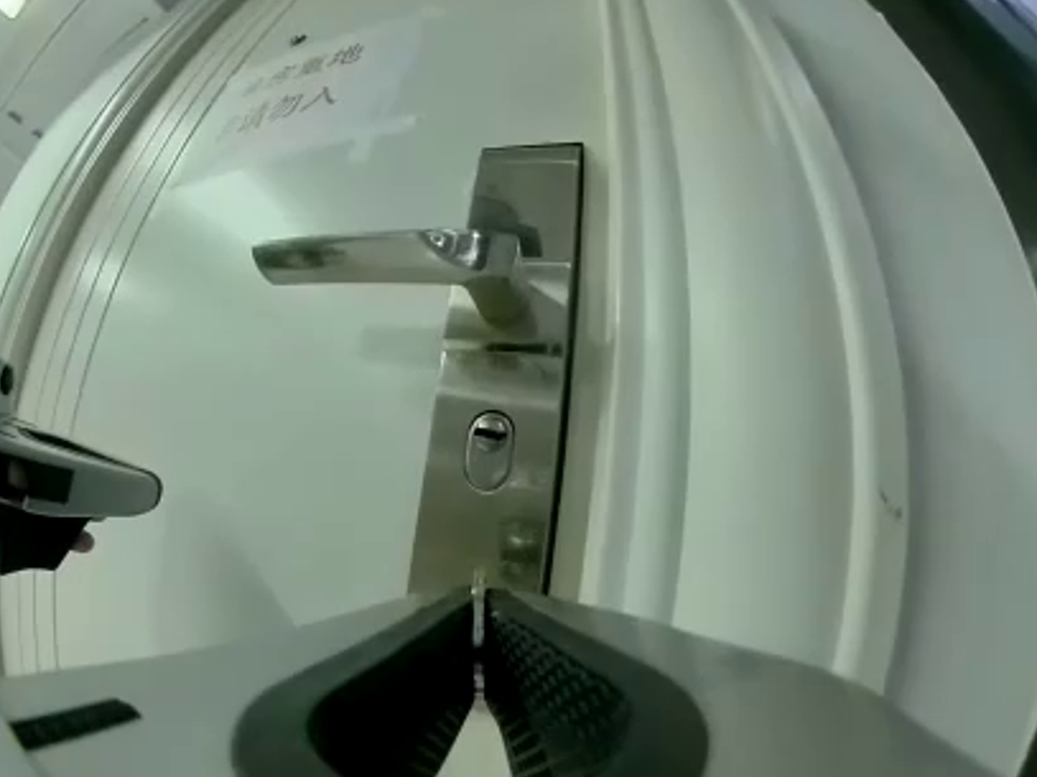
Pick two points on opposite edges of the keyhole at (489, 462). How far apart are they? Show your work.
True size ≈ 4.0 cm
Edges: (489, 411), (489, 492)
Size in pixels = 492 − 411 = 81 px
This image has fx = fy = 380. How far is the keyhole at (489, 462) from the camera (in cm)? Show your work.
Distance from the camera = focal length × true size ÷ size in pixels = 380 × 4.0 ÷ 81 = 18.8 cm
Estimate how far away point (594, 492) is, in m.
0.172
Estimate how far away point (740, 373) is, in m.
0.140
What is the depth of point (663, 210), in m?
0.173
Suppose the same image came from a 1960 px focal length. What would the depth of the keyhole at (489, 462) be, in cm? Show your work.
Distance from the camera = focal length × true size ÷ size in pixels = 1960 × 4.0 ÷ 81 = 96.8 cm
